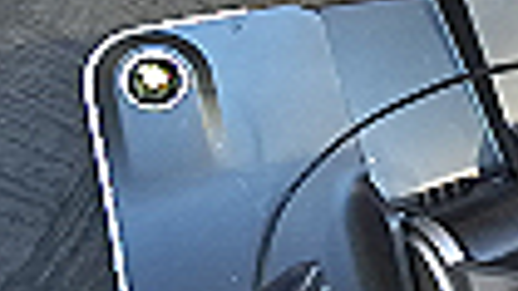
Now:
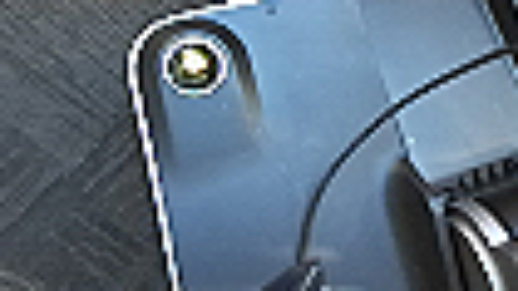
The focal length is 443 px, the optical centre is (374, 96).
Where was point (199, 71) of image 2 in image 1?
moved
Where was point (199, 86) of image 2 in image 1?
moved
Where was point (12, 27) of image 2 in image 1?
out of view
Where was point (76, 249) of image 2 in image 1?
out of view
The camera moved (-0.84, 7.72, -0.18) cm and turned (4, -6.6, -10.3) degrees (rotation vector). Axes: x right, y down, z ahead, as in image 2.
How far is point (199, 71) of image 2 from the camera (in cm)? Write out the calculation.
Same point in image 1: it moved, so can't triangulate
Depth by eye ≈ 38.8 cm
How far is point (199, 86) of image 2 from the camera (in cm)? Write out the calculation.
Same point in image 1: it moved, so can't triangulate
Depth by eye ≈ 38.6 cm
